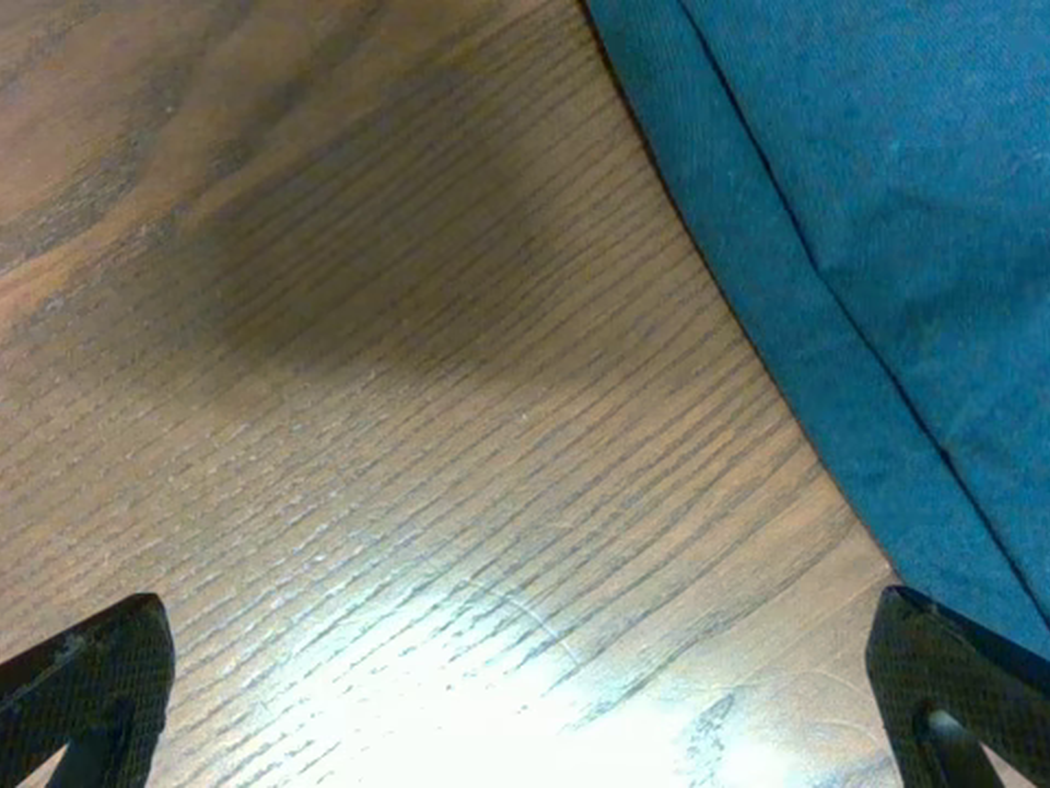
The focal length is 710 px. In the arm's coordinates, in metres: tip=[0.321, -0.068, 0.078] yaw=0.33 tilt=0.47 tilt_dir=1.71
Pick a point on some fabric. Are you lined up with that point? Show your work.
Fabric: pixel (941, 160)
Spot straight below the gripper: (481, 539)
Gap right in the image ≈ 0.117 m
Gap up in the image ≈ 0.097 m
Image right, in the arm's axes = (cos(yaw), sin(yaw)) = (cos(0.33), sin(0.33)) = (0.946, 0.324)
Image up, in the arm's axes = (-sin(yaw), cos(yaw)) = (-0.324, 0.946)
Move = gap right × image right + gap up × image up = 0.117 × (0.946, 0.324) + 0.097 × (-0.324, 0.946) = (0.079, 0.130) m
Goal = tip + move = (0.321, -0.068) + (0.079, 0.130) = (0.400, 0.062) m
Length of the move = √(0.079² + 0.130²) = 0.152 m
Lined up (within 0.02 m)? 0.152 ≥ 0.02, so no
